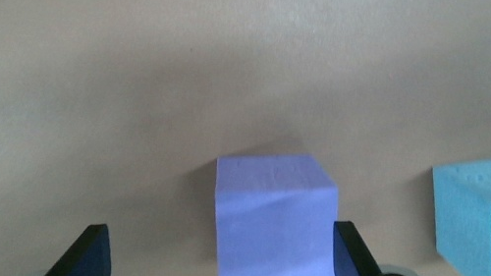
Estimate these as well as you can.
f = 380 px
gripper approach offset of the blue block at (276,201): 1.9 centimetres
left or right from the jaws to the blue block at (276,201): Right
